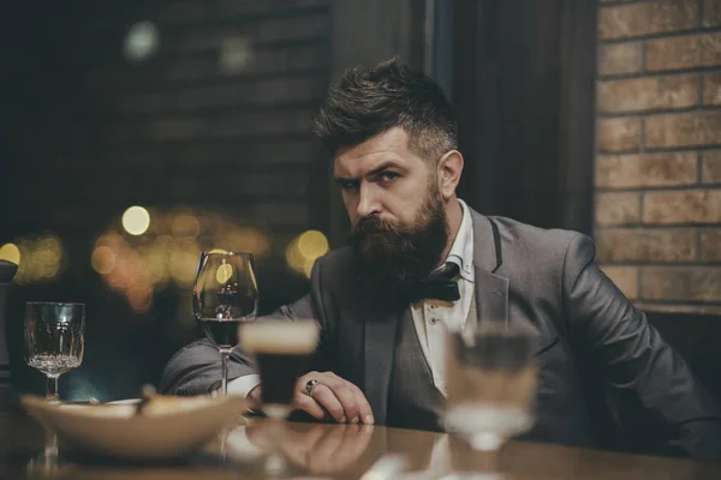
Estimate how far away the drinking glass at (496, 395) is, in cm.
100.5
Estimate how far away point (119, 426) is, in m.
1.085
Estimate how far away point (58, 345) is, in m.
1.604
